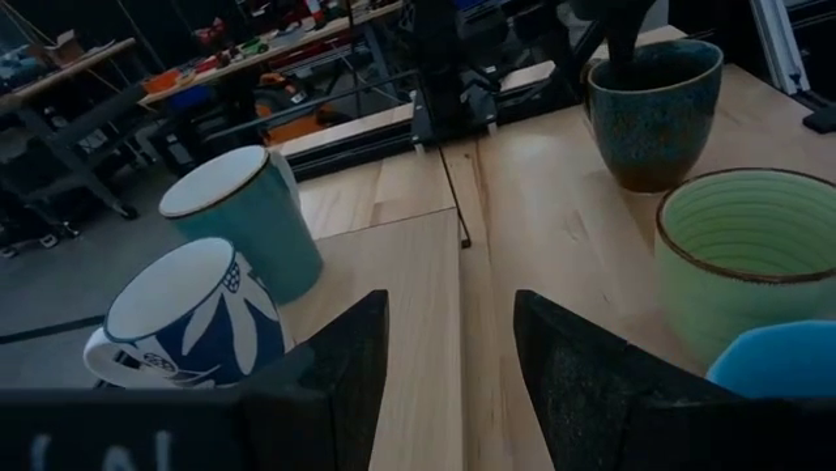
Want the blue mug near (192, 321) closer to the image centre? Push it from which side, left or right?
left
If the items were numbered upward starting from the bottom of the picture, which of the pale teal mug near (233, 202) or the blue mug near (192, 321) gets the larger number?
the pale teal mug
